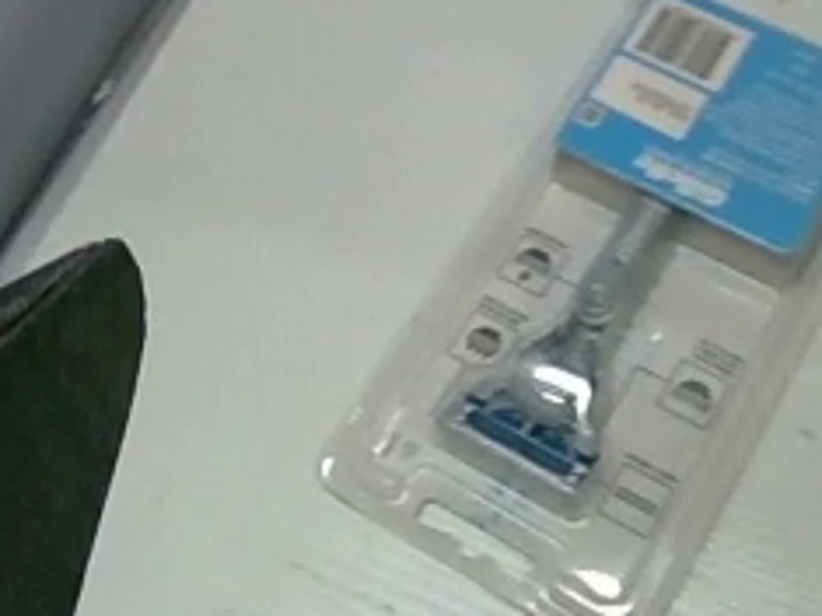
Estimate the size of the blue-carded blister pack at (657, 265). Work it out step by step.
Physical span ≈ 18.8 cm
Edge pixels: (470, 573), (797, 35)
Apparent span = sqrt((797 - 470)^2 + (573 - 35)^2) = 630 px
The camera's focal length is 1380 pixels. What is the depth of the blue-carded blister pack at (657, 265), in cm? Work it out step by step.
Depth = focal length * physical span / apparent span = 1380 * 18.8 / 630 = 41.2 cm
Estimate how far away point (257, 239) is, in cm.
43.0
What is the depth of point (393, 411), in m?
0.399
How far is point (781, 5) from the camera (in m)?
0.460
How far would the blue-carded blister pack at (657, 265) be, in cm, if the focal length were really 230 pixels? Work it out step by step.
Depth = focal length * physical span / apparent span = 230 * 18.8 / 630 = 6.9 cm
